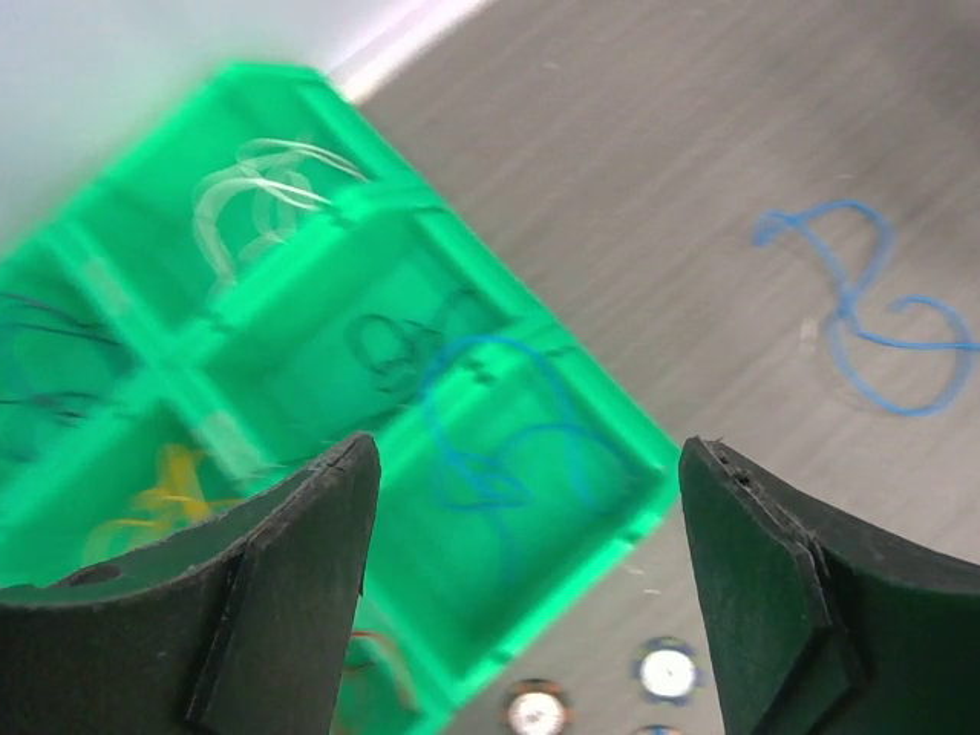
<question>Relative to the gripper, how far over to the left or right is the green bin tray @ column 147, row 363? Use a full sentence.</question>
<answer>The left/right displacement of the green bin tray @ column 147, row 363 relative to the tool tip is 220 millimeters left.</answer>
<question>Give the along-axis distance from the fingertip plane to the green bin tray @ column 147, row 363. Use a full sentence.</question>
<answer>To be level with the green bin tray @ column 147, row 363, the gripper must still advance 156 millimeters.</answer>
